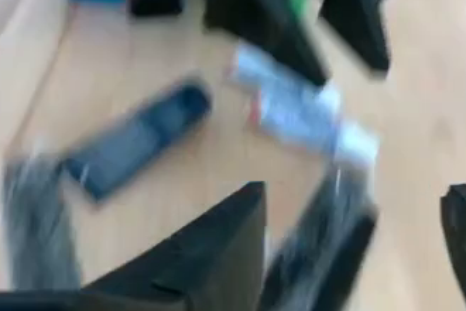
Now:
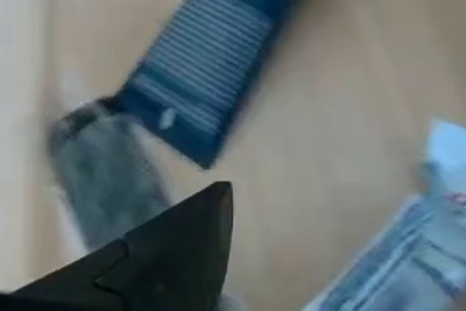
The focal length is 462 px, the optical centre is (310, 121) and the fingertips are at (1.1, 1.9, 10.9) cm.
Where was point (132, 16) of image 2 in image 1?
[83, 119]
